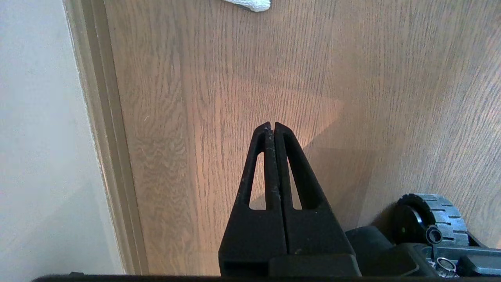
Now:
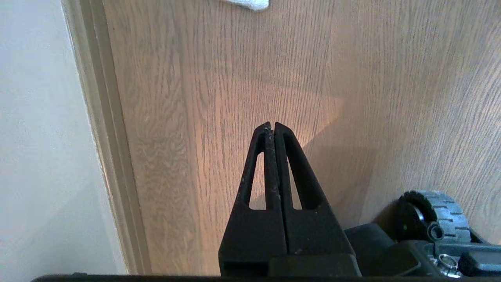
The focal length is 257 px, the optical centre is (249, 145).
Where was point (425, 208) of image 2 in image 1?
[424, 212]
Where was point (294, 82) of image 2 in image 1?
[295, 84]
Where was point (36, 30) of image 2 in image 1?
[36, 28]
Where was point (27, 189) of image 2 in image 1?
[25, 188]
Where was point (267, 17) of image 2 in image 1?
[268, 18]
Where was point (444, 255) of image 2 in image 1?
[442, 258]
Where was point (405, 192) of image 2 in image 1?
[404, 195]
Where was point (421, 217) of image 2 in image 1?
[419, 220]
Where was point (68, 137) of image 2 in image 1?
[67, 136]
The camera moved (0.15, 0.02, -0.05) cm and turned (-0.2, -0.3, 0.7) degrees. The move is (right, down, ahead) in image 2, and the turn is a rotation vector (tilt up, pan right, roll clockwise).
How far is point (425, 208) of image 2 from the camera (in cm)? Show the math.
Same point in image 1: (424, 212)
Lens distortion: small
Without the rotation = (424, 212) rotated by (0.2, 0.3, -0.7) degrees = (427, 209)
Shift in x = 427 - 425 = 2 px, too small to triangulate
Estimated depth ≈ 46.0 cm
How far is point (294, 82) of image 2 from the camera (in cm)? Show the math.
Same point in image 1: (295, 84)
Lens distortion: small
Without the rotation = (295, 84) rotated by (0.2, 0.3, -0.7) degrees = (296, 82)
Shift in x = 296 - 294 = 2 px, too small to triangulate
Estimated depth ≈ 45.7 cm
